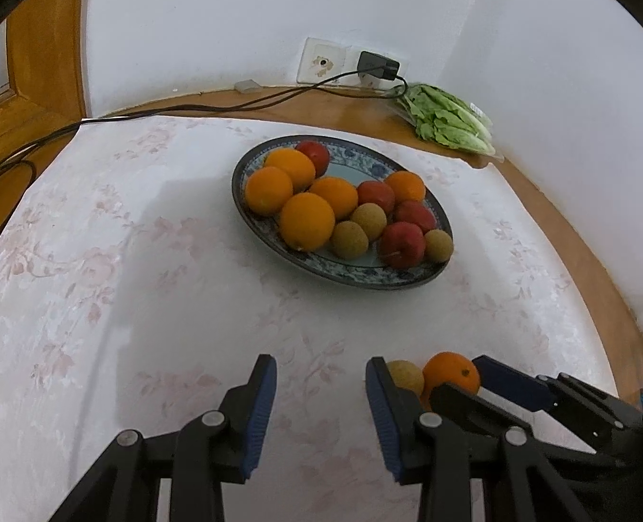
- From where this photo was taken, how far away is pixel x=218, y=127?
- 28.2 cm
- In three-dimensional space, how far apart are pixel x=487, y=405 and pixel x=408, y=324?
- 8.0 cm
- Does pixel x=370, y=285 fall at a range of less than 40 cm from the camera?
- yes
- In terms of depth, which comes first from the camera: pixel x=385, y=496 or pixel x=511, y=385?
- pixel x=385, y=496
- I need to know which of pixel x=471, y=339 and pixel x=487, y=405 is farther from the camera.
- pixel x=471, y=339
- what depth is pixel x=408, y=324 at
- 17.6 cm
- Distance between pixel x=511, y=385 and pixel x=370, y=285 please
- 10.5 cm
